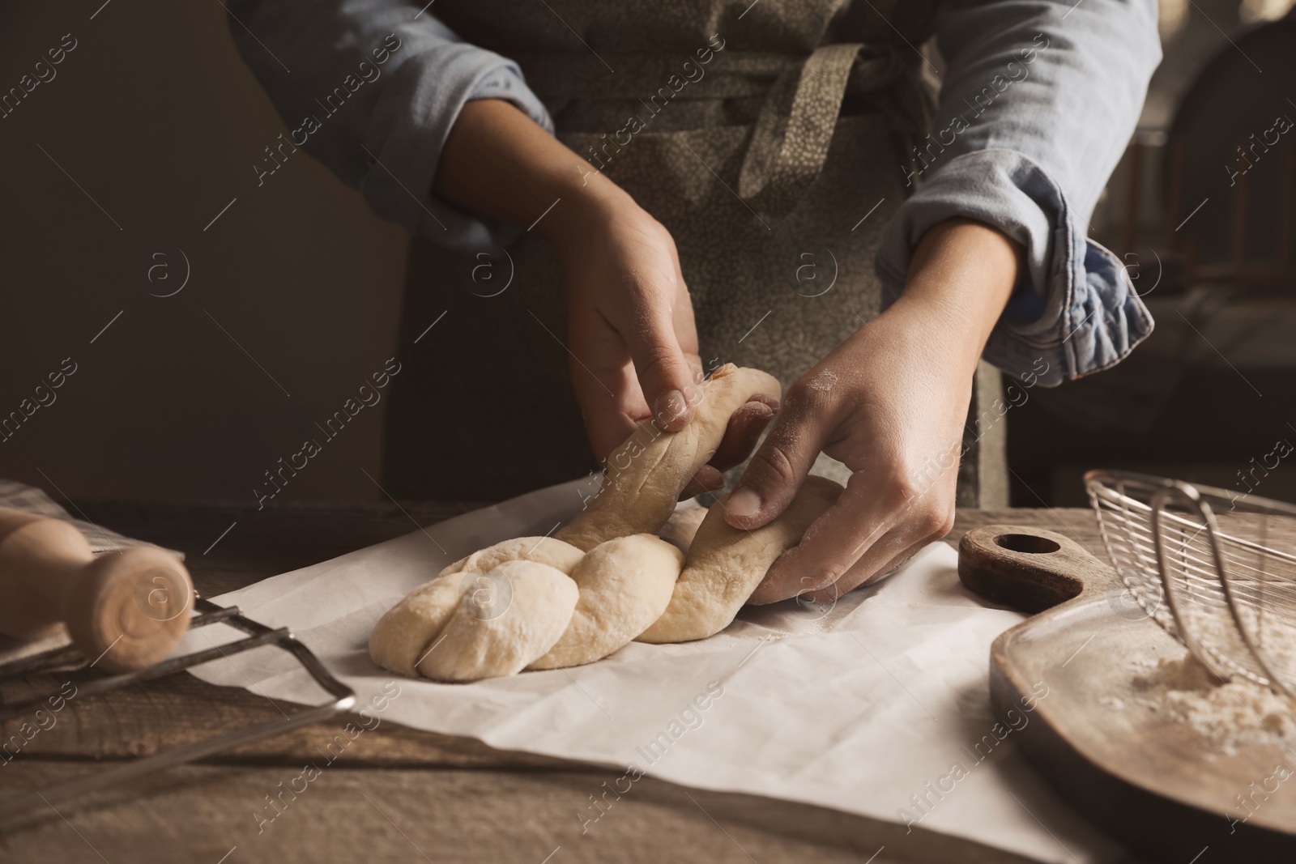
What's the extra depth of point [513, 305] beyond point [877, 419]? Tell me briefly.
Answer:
28.1 cm, approximately.
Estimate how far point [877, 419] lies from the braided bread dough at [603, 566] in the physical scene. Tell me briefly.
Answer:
15.6 cm or so.
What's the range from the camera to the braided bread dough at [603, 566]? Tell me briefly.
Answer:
About 60.5 cm from the camera.
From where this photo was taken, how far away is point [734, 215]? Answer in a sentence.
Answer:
Point [734, 215] sits about 86.1 cm away.
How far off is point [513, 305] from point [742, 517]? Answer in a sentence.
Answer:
I'd say 33.7 cm.
